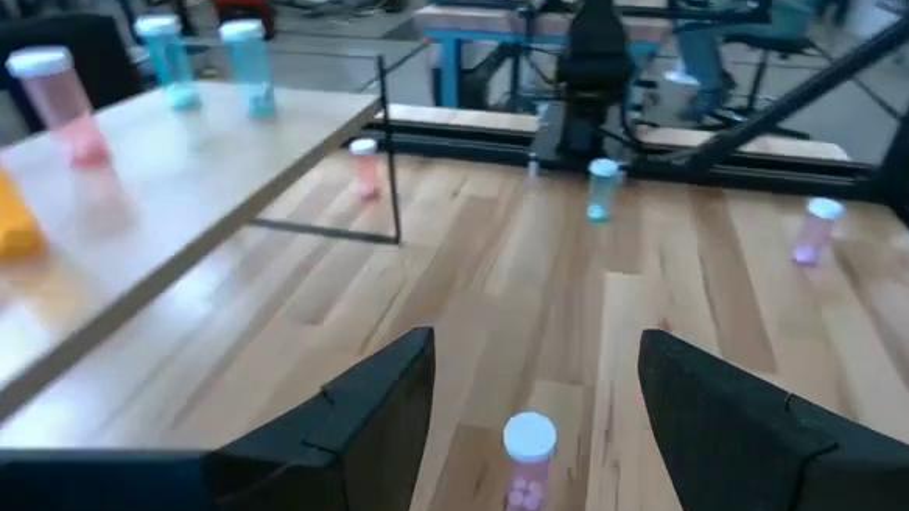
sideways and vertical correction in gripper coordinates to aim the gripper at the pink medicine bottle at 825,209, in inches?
right: 11.0 in; down: 2.0 in
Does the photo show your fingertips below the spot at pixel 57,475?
no
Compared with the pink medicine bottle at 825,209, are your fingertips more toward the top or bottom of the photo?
bottom
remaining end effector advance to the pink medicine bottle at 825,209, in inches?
about 13.5 in
